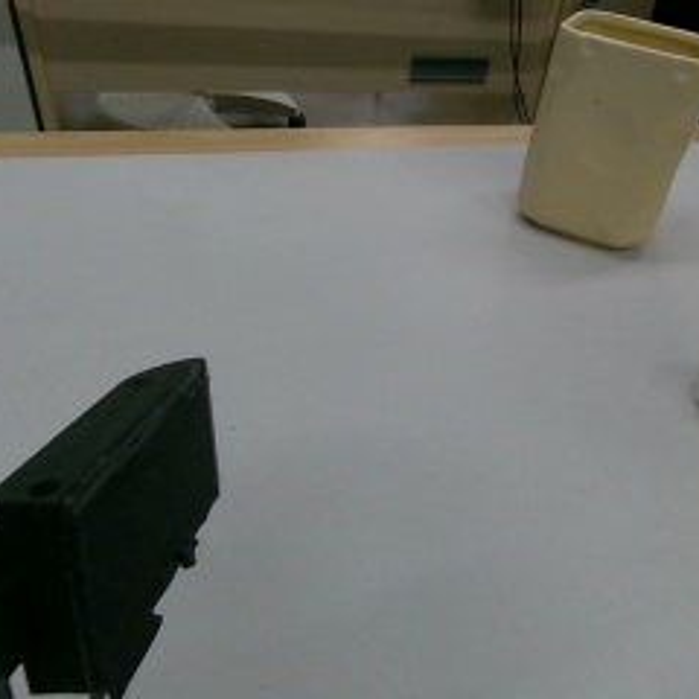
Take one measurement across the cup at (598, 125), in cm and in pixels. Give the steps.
Physical size ≈ 7.9 cm
Edge pixels: (539, 110), (686, 149)
Apparent size = sqrt((686 - 539)^2 + (149 - 110)^2) = 152 px
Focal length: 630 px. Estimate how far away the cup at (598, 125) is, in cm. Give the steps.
Depth = focal length * physical size / apparent size = 630 * 7.9 / 152 = 32.7 cm
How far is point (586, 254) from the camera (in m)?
0.363
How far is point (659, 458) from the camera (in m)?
0.242
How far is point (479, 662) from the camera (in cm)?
17.1
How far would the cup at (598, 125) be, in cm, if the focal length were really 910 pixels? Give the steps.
Depth = focal length * physical size / apparent size = 910 * 7.9 / 152 = 47.3 cm
